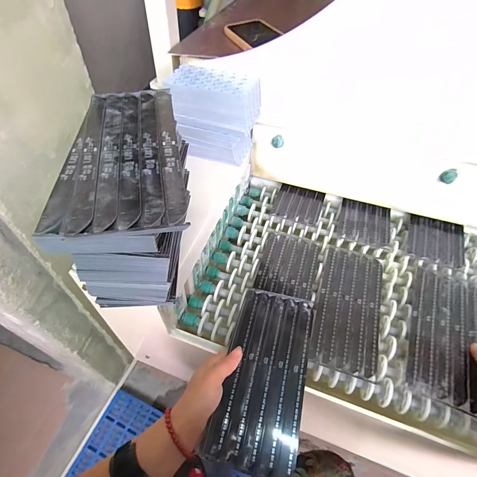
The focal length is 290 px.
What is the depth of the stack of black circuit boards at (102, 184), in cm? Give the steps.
Edge pixels: (110, 94), (110, 306)
Actual size: about 26.0 cm
Apparent size = 306 - 94 = 212 px
Distance from the camera = focal length * actual size / apparent size = 290 * 26.0 / 212 = 35.6 cm
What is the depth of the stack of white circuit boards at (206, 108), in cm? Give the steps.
Edge pixels: (211, 68), (211, 160)
Actual size: about 16.9 cm
Apparent size = 160 - 68 = 92 px
Distance from the camera = focal length * actual size / apparent size = 290 * 16.9 / 92 = 53.3 cm
